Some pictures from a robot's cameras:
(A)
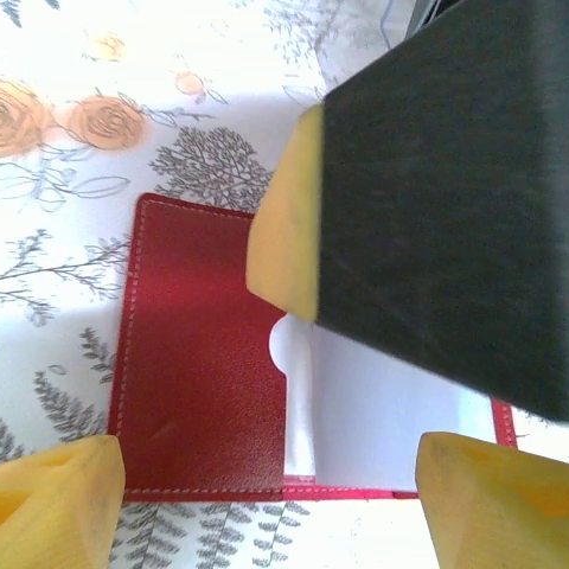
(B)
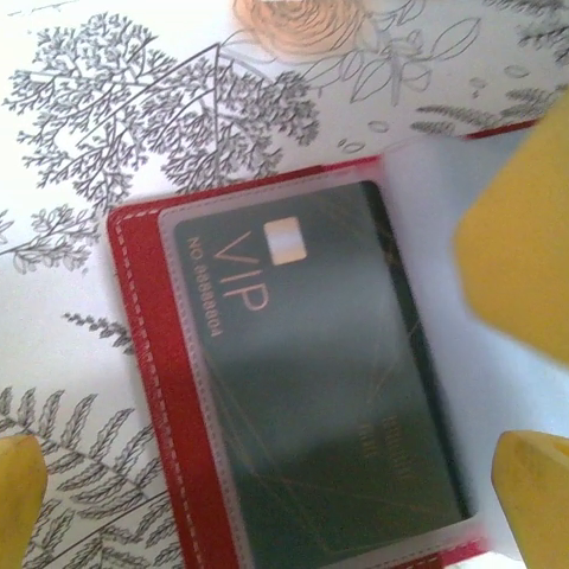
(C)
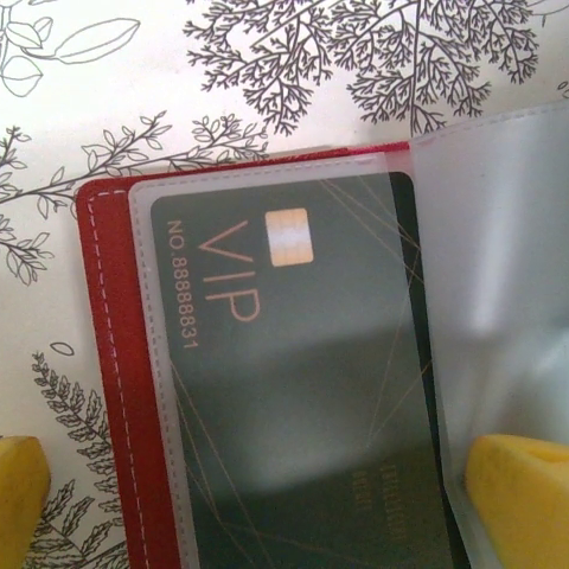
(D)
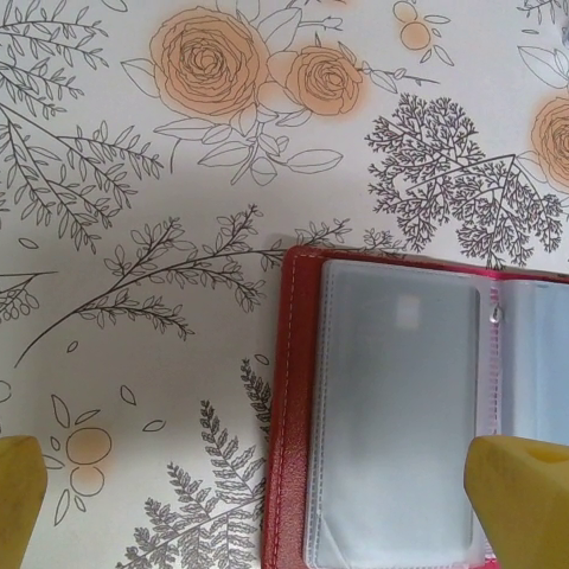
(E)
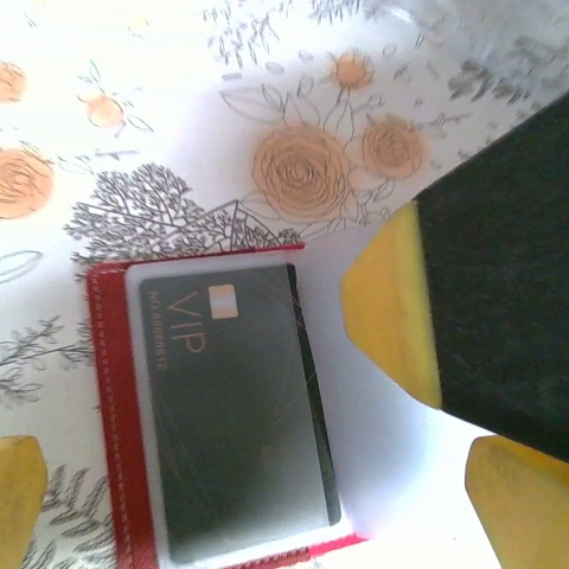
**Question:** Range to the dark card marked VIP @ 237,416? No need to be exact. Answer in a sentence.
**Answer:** Its depth is about 15 cm.

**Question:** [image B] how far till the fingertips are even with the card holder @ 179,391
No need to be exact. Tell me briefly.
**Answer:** 2 cm more.

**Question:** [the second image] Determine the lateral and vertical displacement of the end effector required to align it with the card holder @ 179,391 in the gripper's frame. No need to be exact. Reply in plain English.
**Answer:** 2 cm left and 0 cm up in the gripper's own frame.

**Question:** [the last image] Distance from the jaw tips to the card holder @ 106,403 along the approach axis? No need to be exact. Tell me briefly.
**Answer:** Around 4 cm to go.

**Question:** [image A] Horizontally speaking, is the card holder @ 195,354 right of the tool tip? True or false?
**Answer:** false

